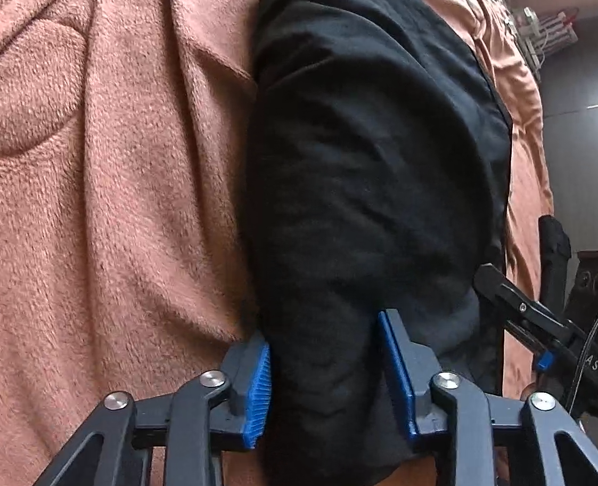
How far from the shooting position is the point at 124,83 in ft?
0.29

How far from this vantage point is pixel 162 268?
0.305 feet

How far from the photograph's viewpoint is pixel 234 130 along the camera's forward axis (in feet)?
0.37

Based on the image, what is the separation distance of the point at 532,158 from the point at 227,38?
60.0cm

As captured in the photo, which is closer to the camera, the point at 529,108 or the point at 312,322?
the point at 312,322

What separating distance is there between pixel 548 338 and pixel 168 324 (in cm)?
20.7

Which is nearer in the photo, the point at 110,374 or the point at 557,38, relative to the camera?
the point at 110,374

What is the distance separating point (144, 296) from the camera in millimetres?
88

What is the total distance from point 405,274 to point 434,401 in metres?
0.05

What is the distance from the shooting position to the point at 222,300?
0.11 meters

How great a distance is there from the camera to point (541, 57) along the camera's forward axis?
3.472 feet

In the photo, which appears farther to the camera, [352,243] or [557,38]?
[557,38]

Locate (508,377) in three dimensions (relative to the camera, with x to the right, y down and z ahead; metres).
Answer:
(0.249, 0.167, 0.314)

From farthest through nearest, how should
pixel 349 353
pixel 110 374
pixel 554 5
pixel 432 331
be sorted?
pixel 554 5, pixel 432 331, pixel 349 353, pixel 110 374

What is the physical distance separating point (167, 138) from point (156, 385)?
0.08 metres

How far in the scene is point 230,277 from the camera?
0.359 feet

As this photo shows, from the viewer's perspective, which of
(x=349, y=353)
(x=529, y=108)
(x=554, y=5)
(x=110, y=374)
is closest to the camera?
(x=110, y=374)

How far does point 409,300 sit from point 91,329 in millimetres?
110

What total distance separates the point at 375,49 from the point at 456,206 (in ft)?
0.24

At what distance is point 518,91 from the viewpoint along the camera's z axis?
428 millimetres

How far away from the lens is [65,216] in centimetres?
7.7

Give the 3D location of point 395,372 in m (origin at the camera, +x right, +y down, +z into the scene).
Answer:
(0.027, 0.037, 0.085)

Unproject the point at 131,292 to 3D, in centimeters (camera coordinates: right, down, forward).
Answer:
(-4.9, 1.4, 8.6)
